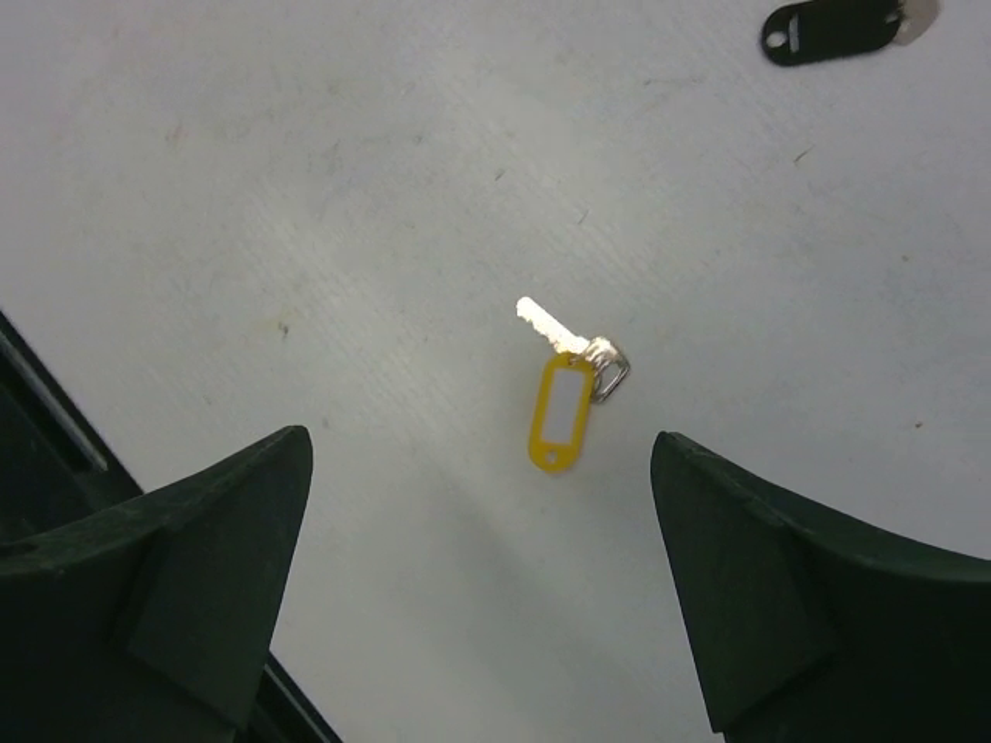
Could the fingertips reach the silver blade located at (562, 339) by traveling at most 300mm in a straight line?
Yes
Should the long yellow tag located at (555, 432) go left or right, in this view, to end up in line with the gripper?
left
